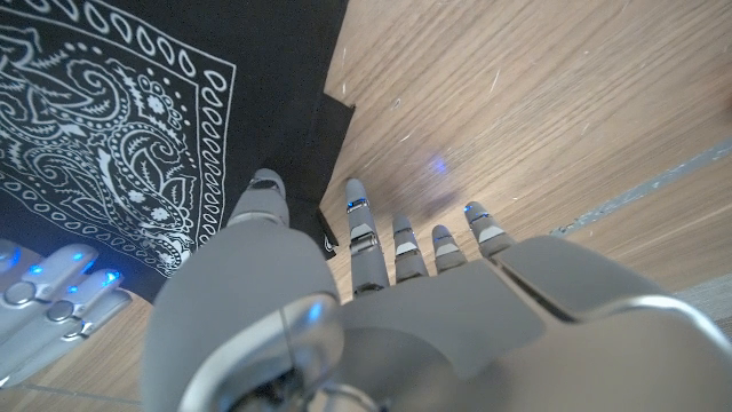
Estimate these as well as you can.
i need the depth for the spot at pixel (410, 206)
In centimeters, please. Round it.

22 cm

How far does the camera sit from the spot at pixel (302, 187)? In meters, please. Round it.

0.18 m

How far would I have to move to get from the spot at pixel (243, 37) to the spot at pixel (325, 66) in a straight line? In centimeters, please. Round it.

4 cm

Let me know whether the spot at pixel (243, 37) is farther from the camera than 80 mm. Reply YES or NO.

YES

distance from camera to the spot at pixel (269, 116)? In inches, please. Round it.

6 in

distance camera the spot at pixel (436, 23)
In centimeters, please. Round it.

14 cm

